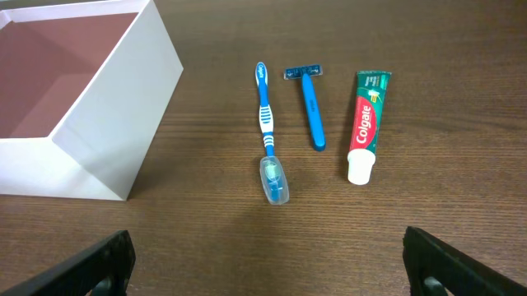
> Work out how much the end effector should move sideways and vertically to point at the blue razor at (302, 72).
4.5 centimetres to the right / 2.3 centimetres up.
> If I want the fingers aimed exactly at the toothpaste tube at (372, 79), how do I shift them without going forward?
11.4 centimetres to the right / 2.1 centimetres up.
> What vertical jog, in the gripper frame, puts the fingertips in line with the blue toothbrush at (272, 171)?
3.5 centimetres down.
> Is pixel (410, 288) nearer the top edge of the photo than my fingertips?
No.
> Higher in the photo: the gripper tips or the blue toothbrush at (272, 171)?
The blue toothbrush at (272, 171).
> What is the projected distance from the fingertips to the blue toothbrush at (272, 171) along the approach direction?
About 11.3 centimetres.
